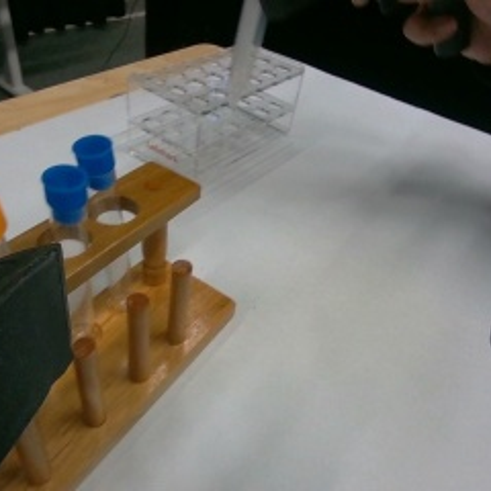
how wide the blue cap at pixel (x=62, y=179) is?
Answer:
14 mm.
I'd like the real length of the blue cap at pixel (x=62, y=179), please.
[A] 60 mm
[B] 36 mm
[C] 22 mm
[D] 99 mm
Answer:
[C]
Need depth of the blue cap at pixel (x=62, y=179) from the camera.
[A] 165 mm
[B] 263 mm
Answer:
[A]
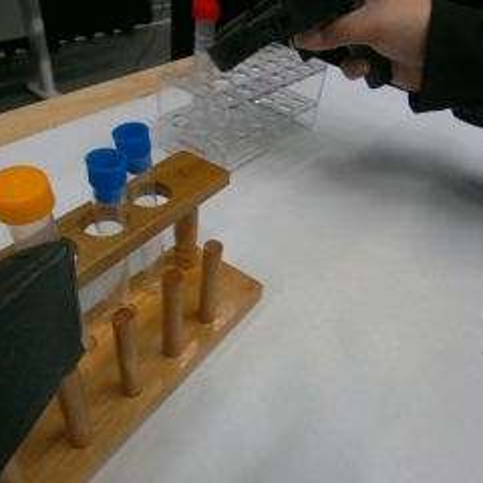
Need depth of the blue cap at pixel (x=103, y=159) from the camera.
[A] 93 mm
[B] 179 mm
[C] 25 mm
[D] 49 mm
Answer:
[B]
